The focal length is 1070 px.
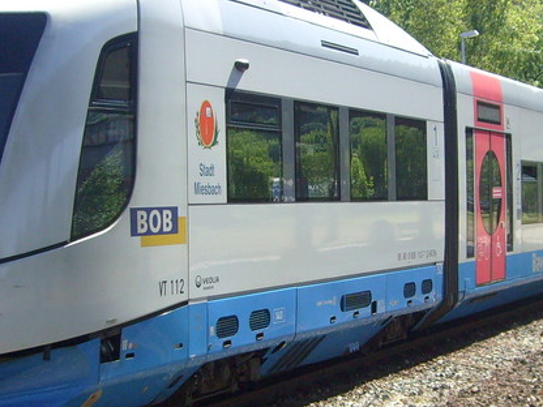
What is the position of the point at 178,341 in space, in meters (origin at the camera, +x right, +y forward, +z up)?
(-0.62, 7.22, -0.93)

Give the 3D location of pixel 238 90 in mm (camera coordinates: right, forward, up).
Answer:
(-241, 7908, 829)

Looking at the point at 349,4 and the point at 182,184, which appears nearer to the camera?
the point at 182,184

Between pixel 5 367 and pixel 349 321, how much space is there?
3603 millimetres

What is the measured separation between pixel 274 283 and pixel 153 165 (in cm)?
172

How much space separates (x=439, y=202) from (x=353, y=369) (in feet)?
6.48

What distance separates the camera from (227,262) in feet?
25.3

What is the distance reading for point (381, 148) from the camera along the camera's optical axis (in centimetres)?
994

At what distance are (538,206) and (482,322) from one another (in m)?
1.73

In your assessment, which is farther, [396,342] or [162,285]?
[396,342]

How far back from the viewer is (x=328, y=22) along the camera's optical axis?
9.37 metres

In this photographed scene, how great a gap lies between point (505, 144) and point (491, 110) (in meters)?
0.66

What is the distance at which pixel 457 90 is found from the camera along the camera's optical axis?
11678mm

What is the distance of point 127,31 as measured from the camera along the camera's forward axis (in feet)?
22.5

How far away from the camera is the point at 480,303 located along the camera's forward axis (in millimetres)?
13084

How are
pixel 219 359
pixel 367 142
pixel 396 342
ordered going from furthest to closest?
1. pixel 396 342
2. pixel 367 142
3. pixel 219 359

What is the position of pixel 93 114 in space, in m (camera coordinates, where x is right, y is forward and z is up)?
(-1.09, 6.67, 0.55)

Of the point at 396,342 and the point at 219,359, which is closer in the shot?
the point at 219,359

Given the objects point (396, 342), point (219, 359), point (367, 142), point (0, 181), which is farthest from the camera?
point (396, 342)

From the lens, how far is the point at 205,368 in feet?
26.3

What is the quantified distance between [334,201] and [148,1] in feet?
9.14

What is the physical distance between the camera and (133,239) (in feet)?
22.5

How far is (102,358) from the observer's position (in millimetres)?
6801
